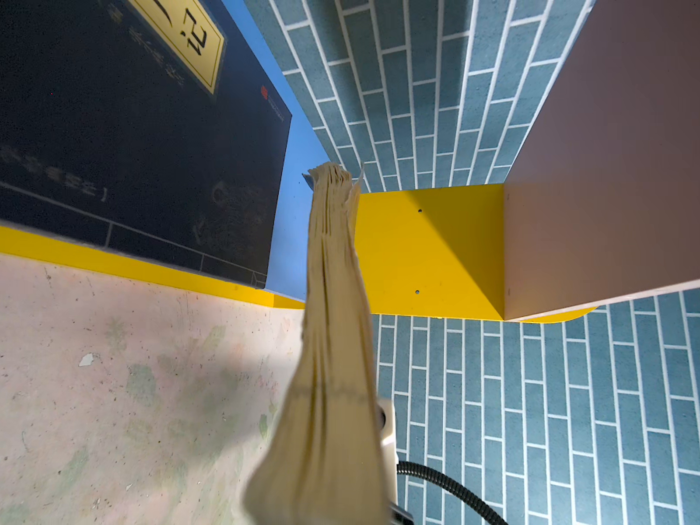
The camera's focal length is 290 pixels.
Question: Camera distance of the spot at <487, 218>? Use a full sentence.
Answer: Seen from the camera, the spot at <487, 218> lies at a depth of 47.8 centimeters.

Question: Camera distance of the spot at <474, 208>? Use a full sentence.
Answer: Seen from the camera, the spot at <474, 208> lies at a depth of 48.6 centimeters.

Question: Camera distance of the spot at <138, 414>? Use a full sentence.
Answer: Seen from the camera, the spot at <138, 414> lies at a depth of 28.4 centimeters.

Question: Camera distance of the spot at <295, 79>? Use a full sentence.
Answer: Seen from the camera, the spot at <295, 79> lies at a depth of 50.4 centimeters.

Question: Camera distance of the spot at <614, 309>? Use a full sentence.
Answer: Seen from the camera, the spot at <614, 309> lies at a depth of 67.2 centimeters.

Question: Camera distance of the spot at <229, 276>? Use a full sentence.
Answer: Seen from the camera, the spot at <229, 276> lies at a depth of 17.5 centimeters.

